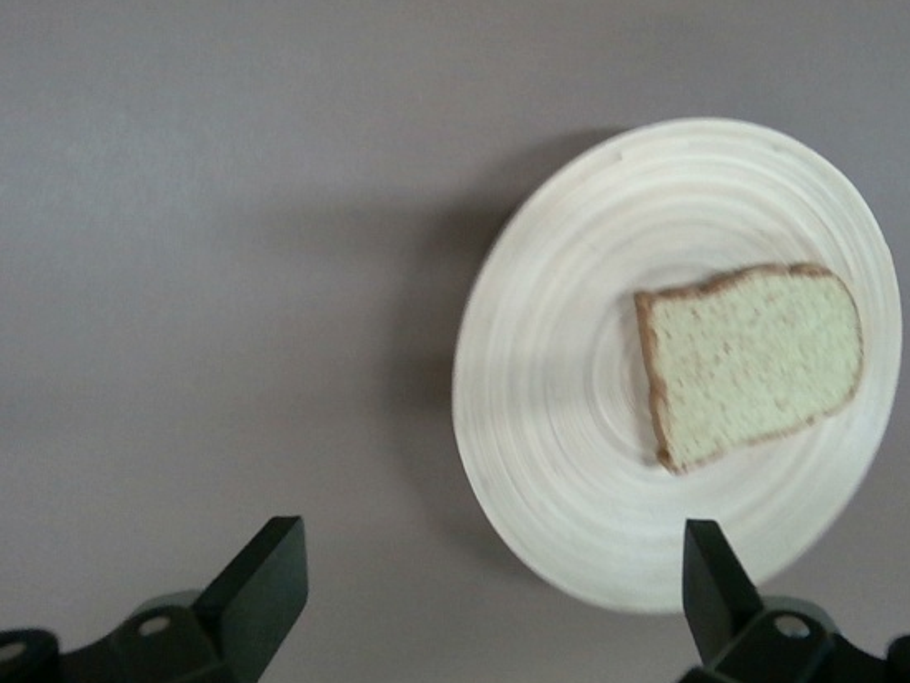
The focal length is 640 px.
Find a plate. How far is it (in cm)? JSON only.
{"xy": [679, 200], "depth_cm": 38.1}
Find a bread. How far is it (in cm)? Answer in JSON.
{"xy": [751, 349], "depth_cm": 40.6}
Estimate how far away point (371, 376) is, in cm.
36.7
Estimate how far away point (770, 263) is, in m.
0.41
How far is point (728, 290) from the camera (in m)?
0.40
